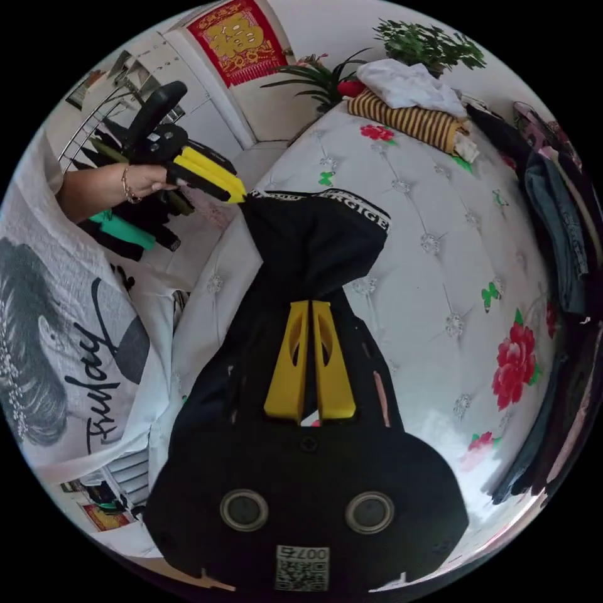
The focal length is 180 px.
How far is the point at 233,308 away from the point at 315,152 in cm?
36.8

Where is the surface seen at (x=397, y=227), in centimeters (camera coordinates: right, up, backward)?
(15.0, 12.8, -24.1)

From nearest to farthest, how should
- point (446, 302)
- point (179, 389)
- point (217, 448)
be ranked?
point (217, 448), point (446, 302), point (179, 389)

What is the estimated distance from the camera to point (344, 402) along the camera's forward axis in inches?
2.41

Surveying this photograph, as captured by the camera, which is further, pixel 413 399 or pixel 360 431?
pixel 413 399

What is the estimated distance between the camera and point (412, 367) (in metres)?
0.210

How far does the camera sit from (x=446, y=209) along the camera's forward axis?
22.5 cm

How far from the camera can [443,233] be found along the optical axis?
0.220m

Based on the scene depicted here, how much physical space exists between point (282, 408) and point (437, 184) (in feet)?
1.412

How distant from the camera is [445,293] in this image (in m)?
0.206

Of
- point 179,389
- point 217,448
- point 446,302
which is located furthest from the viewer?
point 179,389

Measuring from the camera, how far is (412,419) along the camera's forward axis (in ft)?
0.661

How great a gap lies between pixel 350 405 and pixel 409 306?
8.19 inches

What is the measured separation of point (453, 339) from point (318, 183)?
0.344 meters

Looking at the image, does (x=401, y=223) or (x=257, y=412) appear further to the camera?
(x=401, y=223)

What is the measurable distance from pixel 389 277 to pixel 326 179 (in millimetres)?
220

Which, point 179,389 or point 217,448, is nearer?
point 217,448

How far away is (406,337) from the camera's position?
214 millimetres

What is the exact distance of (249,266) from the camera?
0.290m

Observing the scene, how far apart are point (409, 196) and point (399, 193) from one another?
0.018 metres

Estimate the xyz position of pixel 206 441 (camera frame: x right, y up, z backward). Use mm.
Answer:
(-32, -44, -43)

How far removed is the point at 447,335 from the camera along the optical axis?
0.196 metres

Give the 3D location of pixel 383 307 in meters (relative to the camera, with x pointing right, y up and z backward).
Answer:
(0.111, 0.001, -0.229)
